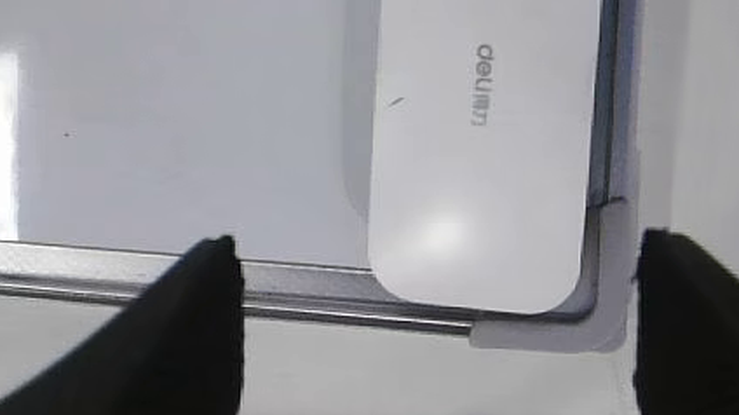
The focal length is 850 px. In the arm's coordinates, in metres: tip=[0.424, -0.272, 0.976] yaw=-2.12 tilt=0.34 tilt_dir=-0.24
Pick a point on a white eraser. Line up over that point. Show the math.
White eraser: pixel (487, 79)
Where the gripper would land: (472, 152)
Offset right in the image ≈ 0.004 m
Offset up in the image ≈ 0.020 m
Image right, in the arm's axes = (cos(yaw), sin(yaw)) = (cos(-2.12), sin(-2.12)) = (-0.522, -0.853)
Image up, in the arm's axes = (-sin(yaw), cos(yaw)) = (0.853, -0.522)
Move = offset right × image right + offset up × image up = 0.004 × (-0.522, -0.853) + 0.020 × (0.853, -0.522) = (0.015, -0.014) m
New position = tip + move = (0.424, -0.272) + (0.015, -0.014) = (0.439, -0.286) m
Length of the move = √(0.015² + (-0.014)²) = 0.021 m
Lined up to begin with (within 0.02 m)? 0.021 ≥ 0.02, so no
